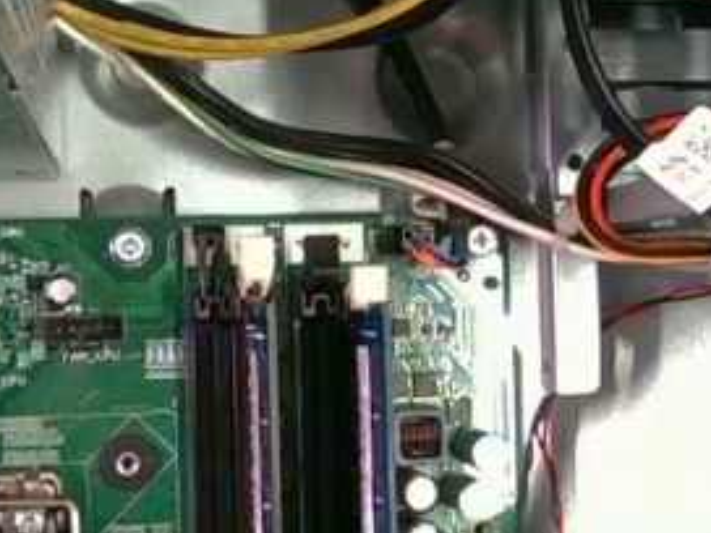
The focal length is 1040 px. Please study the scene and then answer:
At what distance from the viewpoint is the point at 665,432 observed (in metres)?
0.246

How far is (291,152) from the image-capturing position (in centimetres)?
20.8

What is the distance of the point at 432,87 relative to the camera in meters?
0.231

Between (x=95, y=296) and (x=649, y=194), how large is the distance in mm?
106

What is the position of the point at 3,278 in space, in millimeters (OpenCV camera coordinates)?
(-70, 2, 200)

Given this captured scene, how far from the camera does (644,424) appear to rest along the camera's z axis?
0.245 meters

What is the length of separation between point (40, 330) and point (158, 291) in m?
0.025

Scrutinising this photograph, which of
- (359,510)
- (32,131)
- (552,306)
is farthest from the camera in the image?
(552,306)

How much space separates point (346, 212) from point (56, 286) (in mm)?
61

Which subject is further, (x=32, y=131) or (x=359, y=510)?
(x=359, y=510)

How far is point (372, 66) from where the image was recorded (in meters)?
0.228

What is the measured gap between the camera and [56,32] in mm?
202

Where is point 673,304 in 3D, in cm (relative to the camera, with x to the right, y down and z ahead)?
(7.2, 0.9, 24.7)

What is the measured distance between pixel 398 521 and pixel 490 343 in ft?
0.138

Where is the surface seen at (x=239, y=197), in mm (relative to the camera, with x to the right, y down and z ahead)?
(-25, -15, 219)

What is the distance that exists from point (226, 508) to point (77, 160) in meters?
0.078

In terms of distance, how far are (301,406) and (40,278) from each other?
0.058 metres

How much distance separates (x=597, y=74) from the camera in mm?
165

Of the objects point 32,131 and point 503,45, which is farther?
point 503,45

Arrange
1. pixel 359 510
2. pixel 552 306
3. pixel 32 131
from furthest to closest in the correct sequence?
pixel 552 306 → pixel 359 510 → pixel 32 131

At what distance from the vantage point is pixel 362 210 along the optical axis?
0.720 feet

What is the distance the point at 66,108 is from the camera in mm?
213
